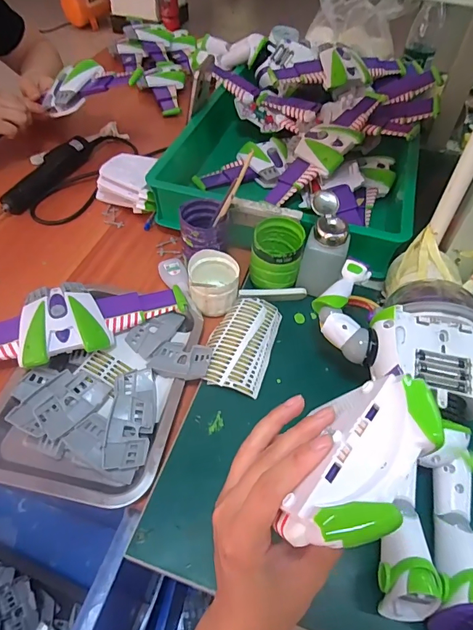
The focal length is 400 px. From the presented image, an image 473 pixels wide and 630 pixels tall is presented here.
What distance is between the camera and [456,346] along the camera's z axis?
388mm

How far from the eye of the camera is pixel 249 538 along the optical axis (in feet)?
0.69

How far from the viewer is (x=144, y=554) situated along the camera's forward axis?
352 millimetres

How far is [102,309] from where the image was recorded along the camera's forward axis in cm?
48.6

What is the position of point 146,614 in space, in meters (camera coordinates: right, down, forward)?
(-0.143, 0.478, 0.644)

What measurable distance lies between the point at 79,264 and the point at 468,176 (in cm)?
50.4

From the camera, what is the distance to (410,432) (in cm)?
20.9

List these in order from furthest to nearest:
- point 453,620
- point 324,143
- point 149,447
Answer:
point 324,143 > point 149,447 > point 453,620

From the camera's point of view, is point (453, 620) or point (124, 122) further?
point (124, 122)

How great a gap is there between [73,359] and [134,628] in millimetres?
462

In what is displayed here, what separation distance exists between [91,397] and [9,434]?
3.42 inches

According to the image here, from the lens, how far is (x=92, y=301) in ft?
1.59

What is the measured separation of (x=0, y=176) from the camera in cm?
70.0

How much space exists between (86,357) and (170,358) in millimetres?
97

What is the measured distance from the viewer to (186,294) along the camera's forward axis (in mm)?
526

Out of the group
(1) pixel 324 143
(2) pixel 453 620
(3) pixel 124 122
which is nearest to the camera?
(2) pixel 453 620

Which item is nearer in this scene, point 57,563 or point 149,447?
point 149,447

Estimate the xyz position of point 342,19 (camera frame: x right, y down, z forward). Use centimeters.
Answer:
(20.8, -58.1, 79.5)

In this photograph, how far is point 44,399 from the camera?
1.397 feet

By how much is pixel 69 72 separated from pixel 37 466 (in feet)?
2.05

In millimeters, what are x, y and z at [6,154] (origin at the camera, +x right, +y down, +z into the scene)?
(-426, -297, 748)

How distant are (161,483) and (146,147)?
669mm
